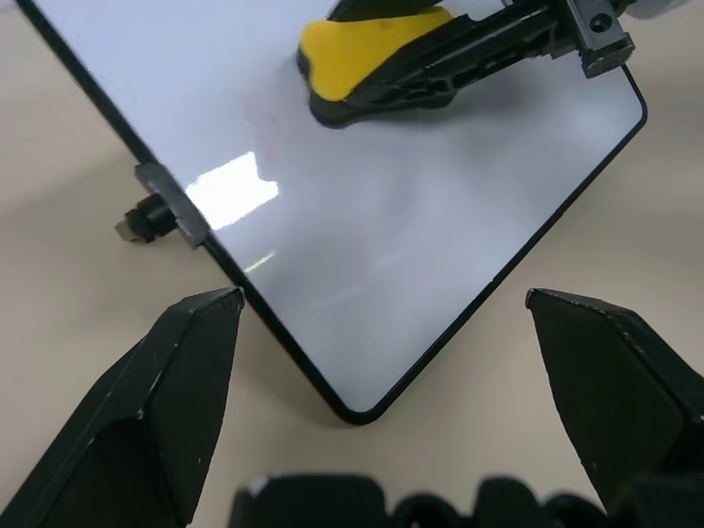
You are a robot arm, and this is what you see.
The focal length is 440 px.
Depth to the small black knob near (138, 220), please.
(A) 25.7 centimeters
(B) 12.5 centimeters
(B) 12.5 centimeters
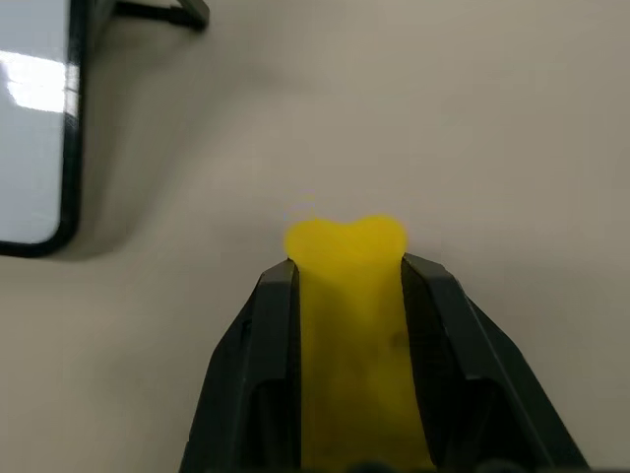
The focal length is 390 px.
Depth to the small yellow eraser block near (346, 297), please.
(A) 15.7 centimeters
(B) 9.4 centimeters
(B) 9.4 centimeters
